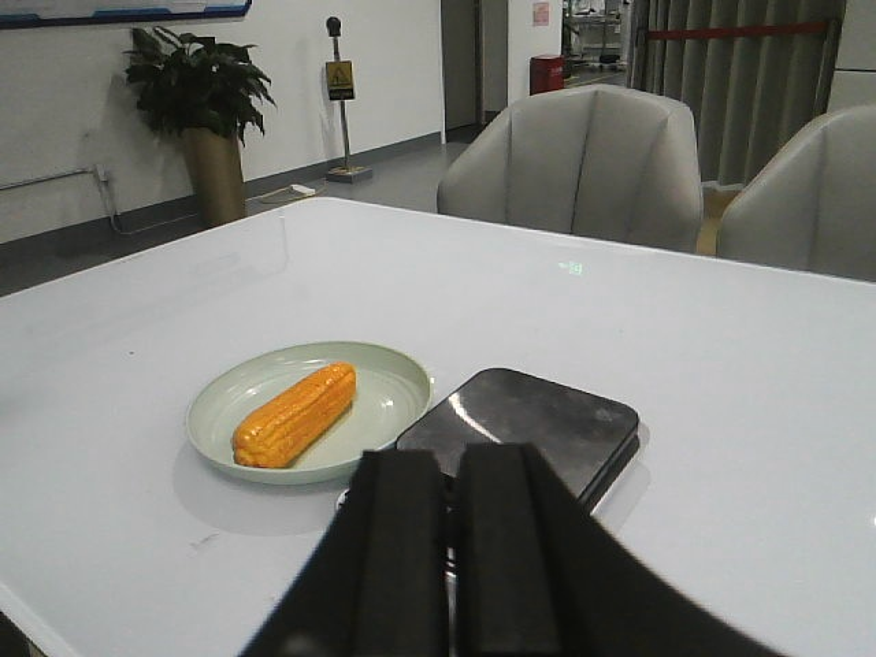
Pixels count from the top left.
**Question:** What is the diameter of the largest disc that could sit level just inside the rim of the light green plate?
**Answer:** 19.4 centimetres.

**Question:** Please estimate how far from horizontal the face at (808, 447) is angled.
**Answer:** 0°.

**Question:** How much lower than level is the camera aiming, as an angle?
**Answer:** 26°.

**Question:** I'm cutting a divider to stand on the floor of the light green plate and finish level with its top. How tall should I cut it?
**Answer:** 2.3 centimetres.

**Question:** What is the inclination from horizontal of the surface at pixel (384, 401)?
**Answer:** 4°.

